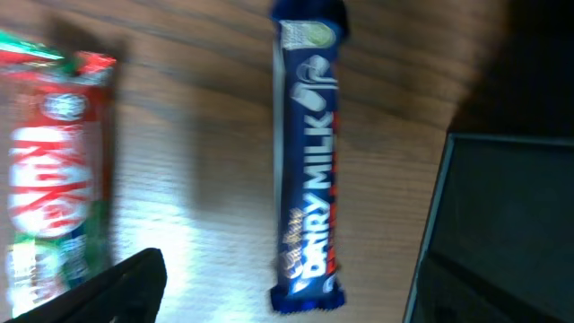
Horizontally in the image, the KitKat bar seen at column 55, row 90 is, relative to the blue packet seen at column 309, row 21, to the left.
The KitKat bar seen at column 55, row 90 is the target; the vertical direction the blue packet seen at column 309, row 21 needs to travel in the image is down.
